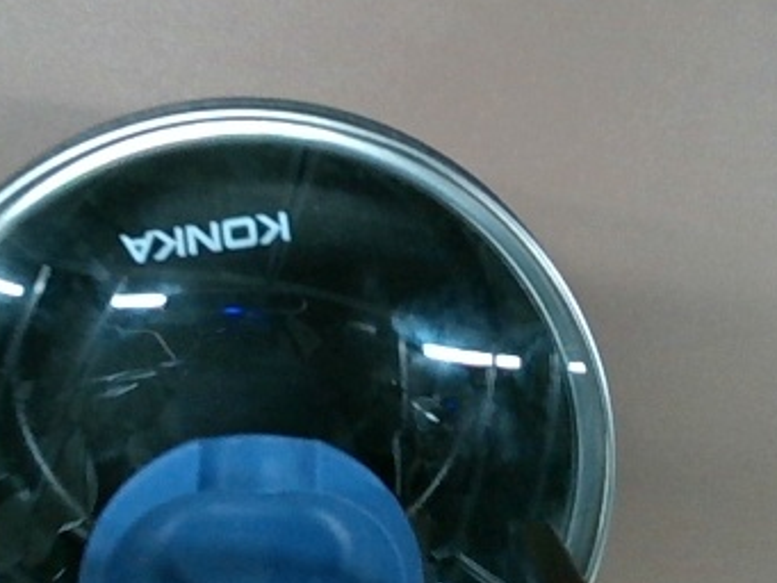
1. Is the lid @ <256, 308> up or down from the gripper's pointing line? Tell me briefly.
You'd move up.
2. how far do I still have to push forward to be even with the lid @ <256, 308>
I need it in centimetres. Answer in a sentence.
Counting only the direction the gripper points, the lid @ <256, 308> is ahead of the jaw tips by 2.5 centimetres.
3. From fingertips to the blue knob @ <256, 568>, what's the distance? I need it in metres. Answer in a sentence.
The separation between the fingertips and the blue knob @ <256, 568> measures 0.007 metres.
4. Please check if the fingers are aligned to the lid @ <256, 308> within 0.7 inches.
no
